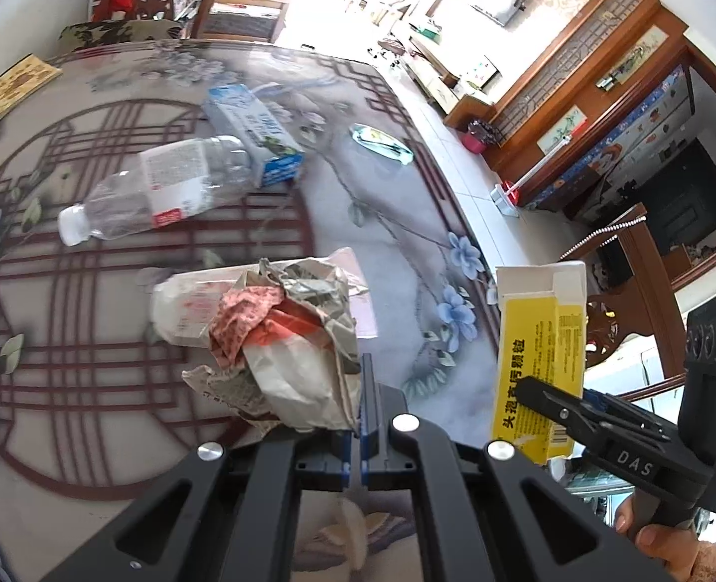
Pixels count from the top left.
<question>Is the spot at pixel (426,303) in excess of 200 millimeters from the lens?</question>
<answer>Yes.</answer>
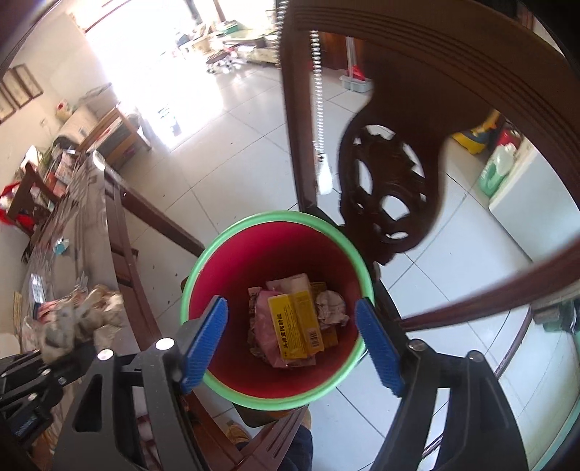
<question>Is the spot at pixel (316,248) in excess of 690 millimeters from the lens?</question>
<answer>No.</answer>
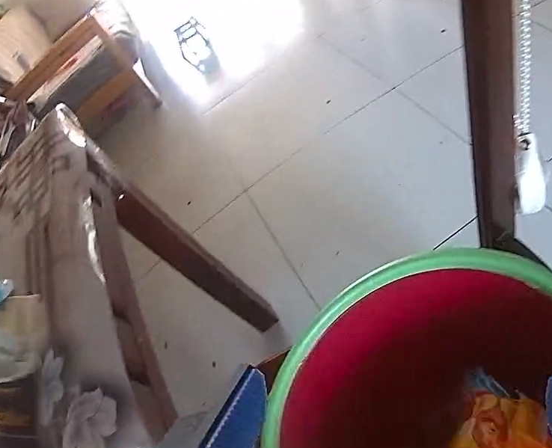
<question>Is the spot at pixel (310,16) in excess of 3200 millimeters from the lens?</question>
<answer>No.</answer>
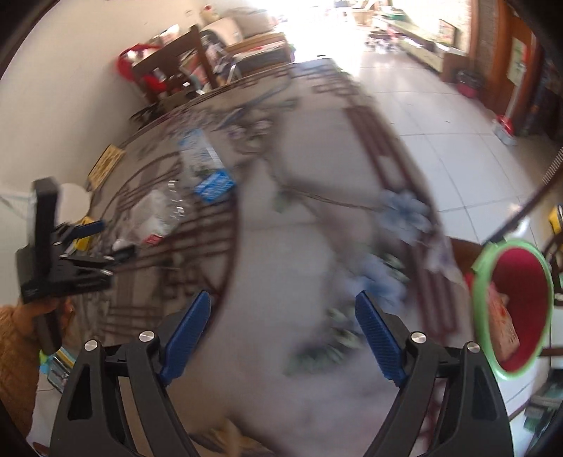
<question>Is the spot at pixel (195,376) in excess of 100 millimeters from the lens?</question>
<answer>Yes.</answer>
